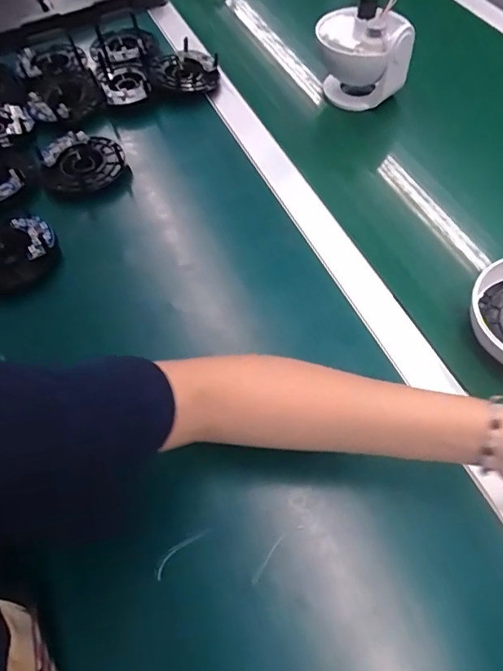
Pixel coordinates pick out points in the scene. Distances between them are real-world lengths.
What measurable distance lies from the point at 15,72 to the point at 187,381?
23.57 inches

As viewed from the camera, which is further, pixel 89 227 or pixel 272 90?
pixel 272 90

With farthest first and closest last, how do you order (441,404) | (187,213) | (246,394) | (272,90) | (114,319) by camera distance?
(272,90) → (187,213) → (114,319) → (246,394) → (441,404)

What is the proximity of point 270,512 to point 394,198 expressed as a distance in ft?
1.538

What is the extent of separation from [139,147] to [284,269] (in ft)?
0.940

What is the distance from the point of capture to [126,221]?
1.782ft

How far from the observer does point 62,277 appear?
19.68 inches

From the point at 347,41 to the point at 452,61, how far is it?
0.602 ft

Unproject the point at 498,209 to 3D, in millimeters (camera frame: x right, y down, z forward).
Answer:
(430, -218, 795)

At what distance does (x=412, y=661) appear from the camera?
0.370 metres

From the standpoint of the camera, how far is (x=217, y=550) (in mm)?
350

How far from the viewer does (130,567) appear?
346 mm

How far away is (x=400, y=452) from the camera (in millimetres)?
302

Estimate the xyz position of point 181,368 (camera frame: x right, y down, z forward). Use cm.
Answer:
(-4.9, 2.3, 32.8)

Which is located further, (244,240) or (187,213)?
(187,213)

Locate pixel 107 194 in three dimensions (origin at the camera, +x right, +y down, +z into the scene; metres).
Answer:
(-0.170, -0.167, 0.556)

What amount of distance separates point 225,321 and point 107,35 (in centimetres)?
55.7

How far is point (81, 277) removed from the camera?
50.2 centimetres

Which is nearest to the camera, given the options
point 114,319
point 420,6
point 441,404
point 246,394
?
point 441,404

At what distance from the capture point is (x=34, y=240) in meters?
0.496

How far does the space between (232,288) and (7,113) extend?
16.58 inches

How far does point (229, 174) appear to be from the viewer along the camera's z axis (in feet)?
1.753

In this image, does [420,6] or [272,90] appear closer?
[420,6]
